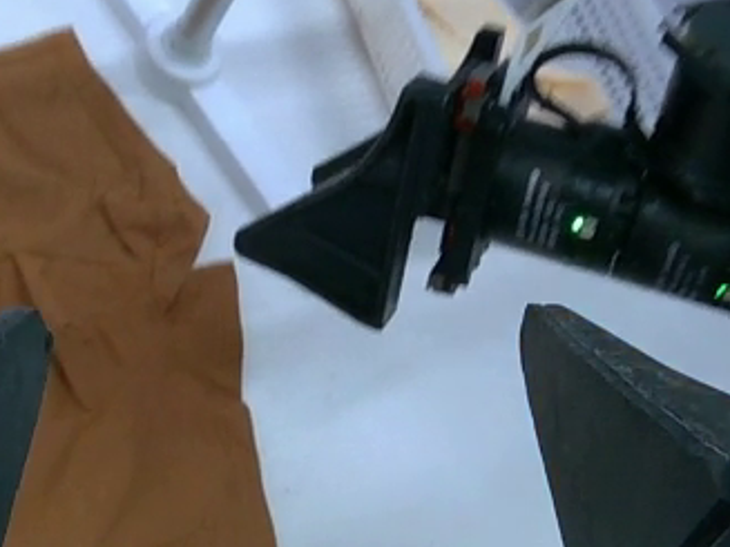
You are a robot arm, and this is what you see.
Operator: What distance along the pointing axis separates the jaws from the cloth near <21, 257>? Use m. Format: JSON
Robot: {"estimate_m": 0.225}
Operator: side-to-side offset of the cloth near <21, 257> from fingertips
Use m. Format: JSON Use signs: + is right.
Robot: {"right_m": -0.166}
